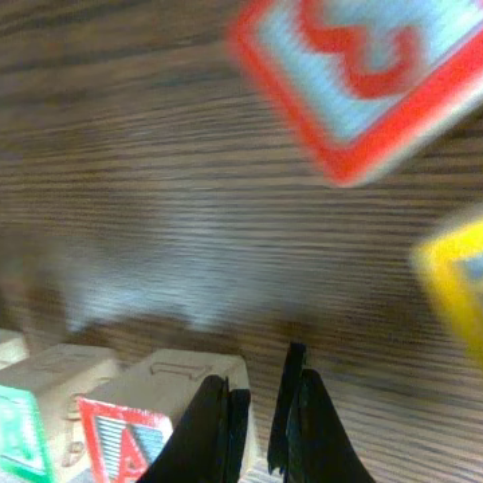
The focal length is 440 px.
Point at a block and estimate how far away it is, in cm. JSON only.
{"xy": [132, 409], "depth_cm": 9.9}
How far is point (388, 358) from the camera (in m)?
0.095
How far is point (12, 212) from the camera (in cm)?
15.7
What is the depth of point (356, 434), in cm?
10.2
